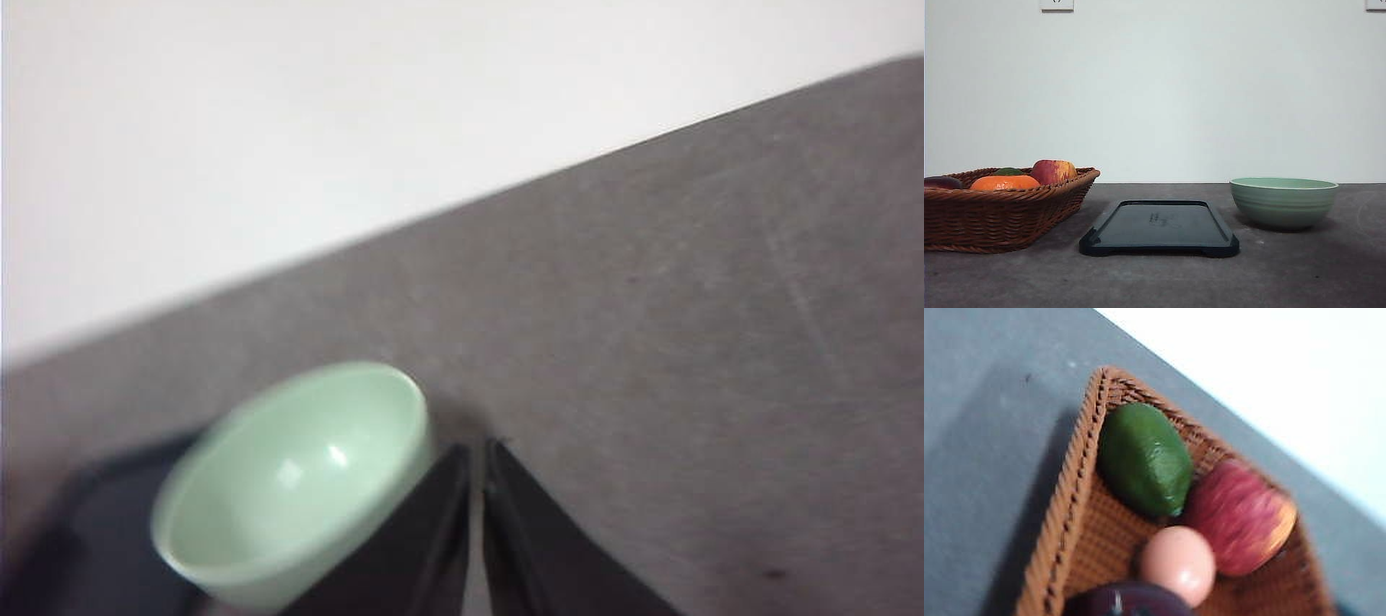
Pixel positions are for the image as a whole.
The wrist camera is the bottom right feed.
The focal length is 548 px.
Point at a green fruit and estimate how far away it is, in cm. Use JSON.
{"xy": [1145, 456], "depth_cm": 35.7}
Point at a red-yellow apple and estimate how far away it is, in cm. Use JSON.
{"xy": [1244, 516], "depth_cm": 35.3}
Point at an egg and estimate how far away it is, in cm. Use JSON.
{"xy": [1176, 565], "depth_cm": 30.2}
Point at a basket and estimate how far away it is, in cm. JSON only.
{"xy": [1073, 481], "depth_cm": 25.6}
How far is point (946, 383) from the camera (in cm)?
36.8
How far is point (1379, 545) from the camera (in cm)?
77.7
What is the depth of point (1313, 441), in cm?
78.9
